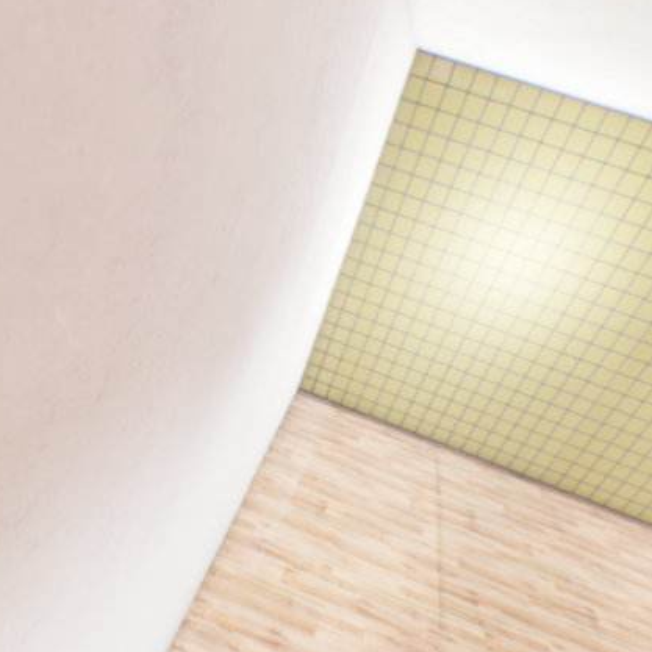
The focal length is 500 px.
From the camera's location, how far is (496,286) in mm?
6479

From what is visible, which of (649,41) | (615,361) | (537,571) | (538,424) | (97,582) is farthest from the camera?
(538,424)

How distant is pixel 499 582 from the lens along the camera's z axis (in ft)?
17.1

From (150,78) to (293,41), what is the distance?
2.49 feet

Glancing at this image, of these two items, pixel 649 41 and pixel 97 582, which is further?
pixel 649 41

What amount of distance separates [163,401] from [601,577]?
636 centimetres

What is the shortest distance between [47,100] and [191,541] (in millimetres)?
2647

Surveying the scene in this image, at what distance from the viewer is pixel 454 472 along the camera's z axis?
22.2 ft

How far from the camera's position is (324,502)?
5.41 meters

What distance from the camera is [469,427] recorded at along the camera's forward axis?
718cm

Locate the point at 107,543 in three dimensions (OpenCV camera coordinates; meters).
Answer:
(-0.61, 0.60, 1.27)

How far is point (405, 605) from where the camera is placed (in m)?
4.52

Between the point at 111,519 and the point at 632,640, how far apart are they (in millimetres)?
5976

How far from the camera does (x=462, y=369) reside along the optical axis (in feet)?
22.7

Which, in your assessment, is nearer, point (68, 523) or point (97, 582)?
point (68, 523)

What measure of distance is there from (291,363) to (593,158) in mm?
3930

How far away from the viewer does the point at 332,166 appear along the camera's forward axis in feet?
9.46

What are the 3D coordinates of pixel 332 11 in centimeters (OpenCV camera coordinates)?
(1, -98, 171)

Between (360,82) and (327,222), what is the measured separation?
992 mm

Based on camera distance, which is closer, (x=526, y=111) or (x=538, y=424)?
(x=526, y=111)

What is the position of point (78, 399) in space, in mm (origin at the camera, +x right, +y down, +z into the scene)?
(-450, 134, 860)

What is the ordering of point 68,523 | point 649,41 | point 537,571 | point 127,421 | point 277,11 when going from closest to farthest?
point 68,523
point 127,421
point 277,11
point 649,41
point 537,571

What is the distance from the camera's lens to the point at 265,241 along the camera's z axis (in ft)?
6.23
